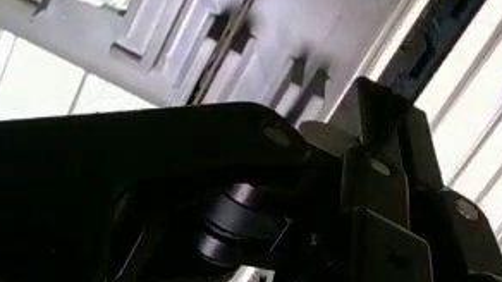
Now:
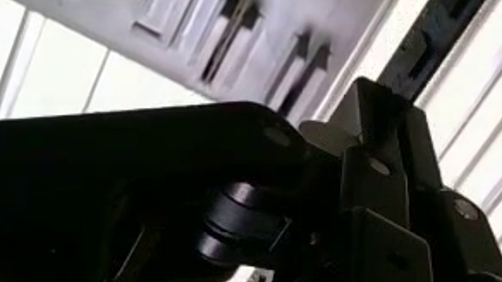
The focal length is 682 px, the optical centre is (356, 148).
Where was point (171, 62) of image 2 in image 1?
[153, 86]
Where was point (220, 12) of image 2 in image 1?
[208, 33]
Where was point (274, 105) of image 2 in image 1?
hidden
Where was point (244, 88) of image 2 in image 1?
hidden
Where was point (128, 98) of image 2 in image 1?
hidden
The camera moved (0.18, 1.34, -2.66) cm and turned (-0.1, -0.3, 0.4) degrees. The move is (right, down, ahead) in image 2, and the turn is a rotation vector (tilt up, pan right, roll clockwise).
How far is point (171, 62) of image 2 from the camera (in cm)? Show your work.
In image 1: (153, 86)
Lens distortion: small
Corrected for the turn = (153, 86) rotated by (0.1, 0.3, -0.4) degrees = (156, 86)
Disparity in y = 86 - 62 = 24 px
Pixels from centre = 86 - 148 = -62 px
Depth = (focal length × move down - pixels from centre × move ahead) / disparity = (682 × 1.34 - (-62) × (-2.66)) / 24 = (913.88 - 164.92) / 24 = 748.96 / 24 = 31.2 cm
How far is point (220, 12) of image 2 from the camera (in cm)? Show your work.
In image 1: (208, 33)
Lens distortion: small
Corrected for the turn = (208, 33) rotated by (0.1, 0.3, -0.4) degrees = (211, 33)
Disparity in y = 33 - 12 = 21 px
Pixels from centre = 33 - 148 = -115 px
Depth = (focal length × move down - pixels from centre × move ahead) / disparity = (682 × 1.34 - (-115) × (-2.66)) / 21 = (913.88 - 305.9) / 21 = 607.98 / 21 = 29.0 cm
